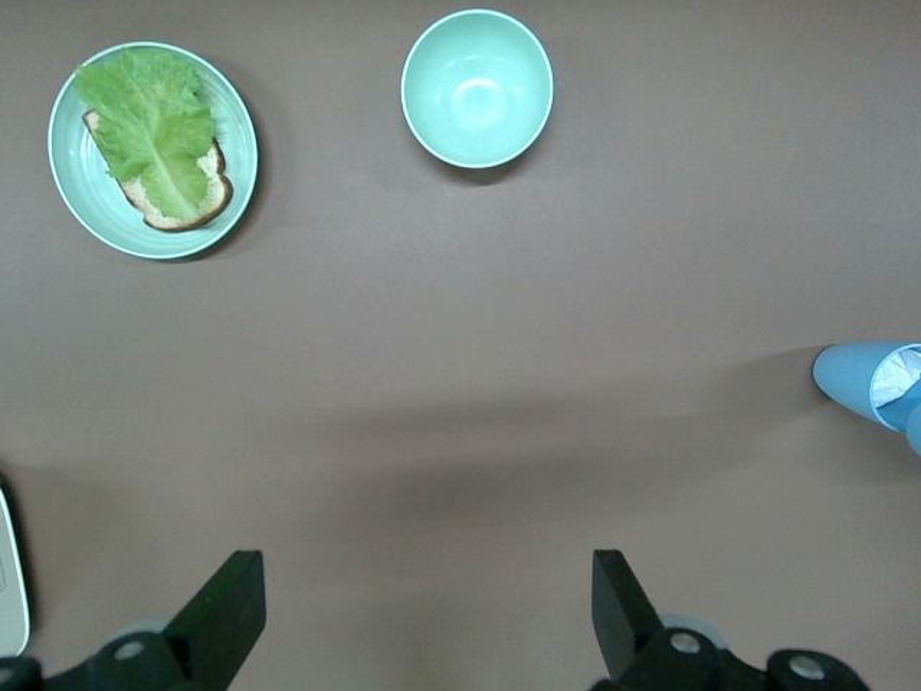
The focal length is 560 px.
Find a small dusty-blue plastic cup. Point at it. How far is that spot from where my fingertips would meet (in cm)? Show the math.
Where the fingertips would meet: at (430, 562), depth ≈ 16.4 cm
Small dusty-blue plastic cup: at (845, 367), depth ≈ 52.9 cm
Ahead = object depth − fingertip depth = 52.9 − 16.4 = 36.5 cm
Right of the fingertips ≈ 37.4 cm
Down from the fingertips ≈ -4.7 cm
Straight-line distance = √(ahead² + right² + down²) = √(36.5² + 37.4² + (-4.7)²) = 52.5 cm
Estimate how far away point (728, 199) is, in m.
0.560
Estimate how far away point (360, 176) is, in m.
0.560
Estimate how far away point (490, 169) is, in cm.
55.9
